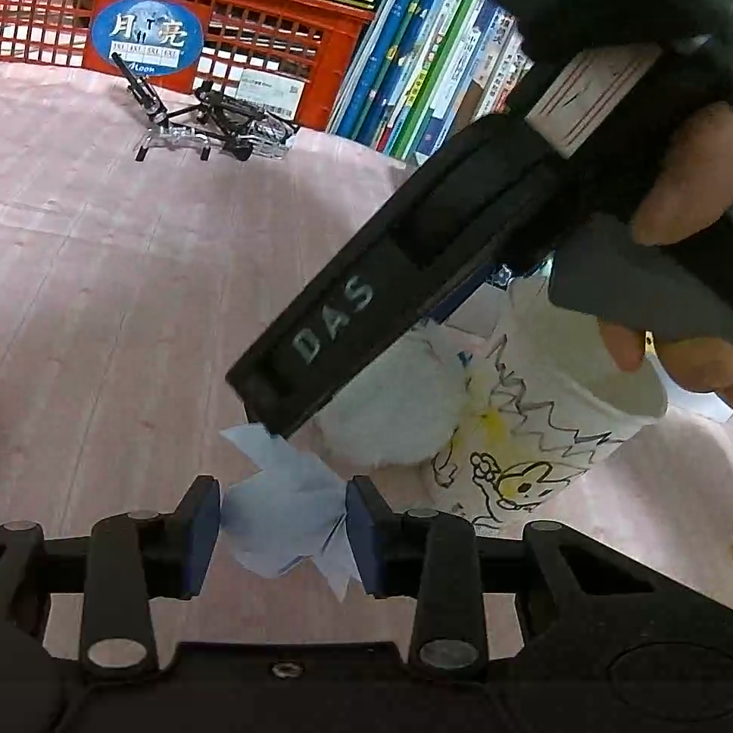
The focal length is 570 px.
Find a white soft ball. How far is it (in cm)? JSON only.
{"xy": [401, 410], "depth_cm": 20.6}
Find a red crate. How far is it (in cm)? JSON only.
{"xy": [31, 4], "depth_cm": 42.2}
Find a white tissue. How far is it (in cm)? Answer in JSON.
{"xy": [283, 516], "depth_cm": 15.1}
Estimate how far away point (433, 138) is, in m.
0.575
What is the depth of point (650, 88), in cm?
8.3
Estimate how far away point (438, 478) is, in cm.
22.7
